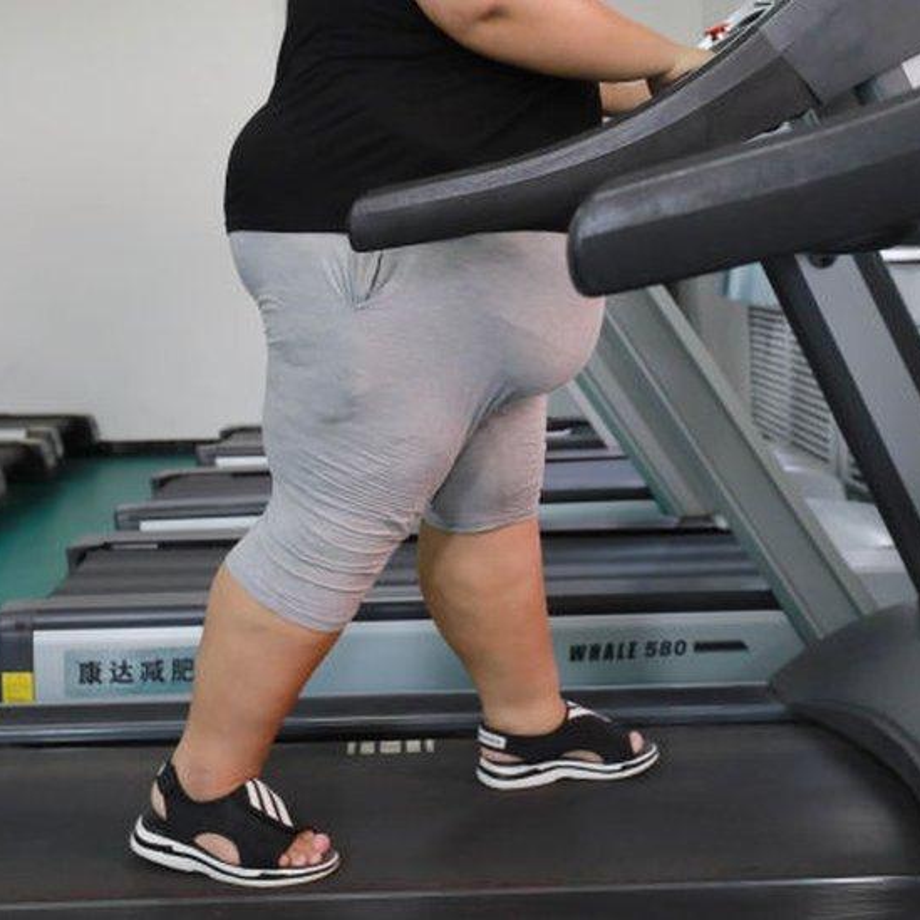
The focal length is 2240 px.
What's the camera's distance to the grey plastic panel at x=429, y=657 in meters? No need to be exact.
About 3.7 m.
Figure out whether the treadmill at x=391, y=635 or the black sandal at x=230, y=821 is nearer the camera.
The black sandal.
